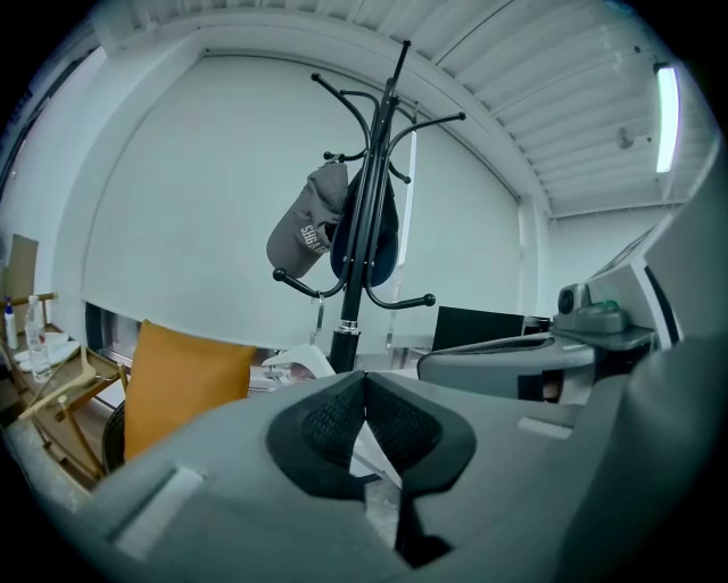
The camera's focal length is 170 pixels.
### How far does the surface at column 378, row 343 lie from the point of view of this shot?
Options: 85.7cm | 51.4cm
85.7cm

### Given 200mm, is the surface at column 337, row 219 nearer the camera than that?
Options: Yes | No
No

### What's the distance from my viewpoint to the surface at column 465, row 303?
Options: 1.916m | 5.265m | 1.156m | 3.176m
1.156m

